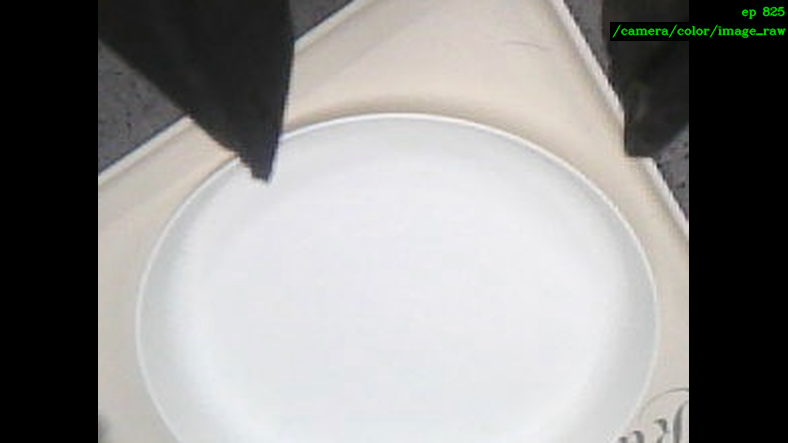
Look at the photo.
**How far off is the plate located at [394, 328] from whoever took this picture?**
~36.5 centimetres

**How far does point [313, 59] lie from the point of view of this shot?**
~31.6 centimetres

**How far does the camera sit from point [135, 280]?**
~35.6 centimetres

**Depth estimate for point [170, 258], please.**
~34.0 centimetres

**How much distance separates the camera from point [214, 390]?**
~37.5 centimetres

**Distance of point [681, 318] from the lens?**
~36.5 centimetres

